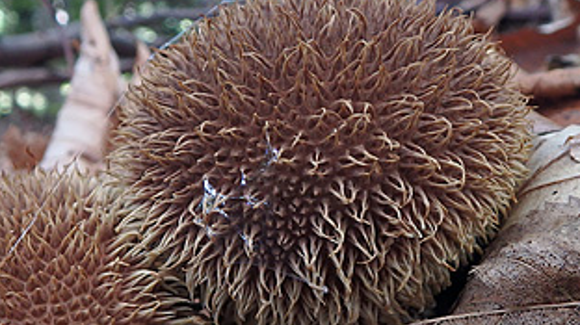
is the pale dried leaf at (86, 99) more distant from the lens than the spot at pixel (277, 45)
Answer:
Yes
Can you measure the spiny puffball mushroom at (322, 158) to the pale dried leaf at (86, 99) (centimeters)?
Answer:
approx 7 cm
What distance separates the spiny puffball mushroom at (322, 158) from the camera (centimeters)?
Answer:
8 cm or so.
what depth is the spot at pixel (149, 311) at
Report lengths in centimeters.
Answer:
Estimated at 9 cm.
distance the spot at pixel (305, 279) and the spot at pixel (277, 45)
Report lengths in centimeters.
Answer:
I get 2 cm.
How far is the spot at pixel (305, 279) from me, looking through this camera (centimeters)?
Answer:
About 8 cm.
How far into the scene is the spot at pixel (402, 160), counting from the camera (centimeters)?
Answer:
8 cm.
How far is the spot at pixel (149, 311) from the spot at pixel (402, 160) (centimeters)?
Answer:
Approximately 3 cm.
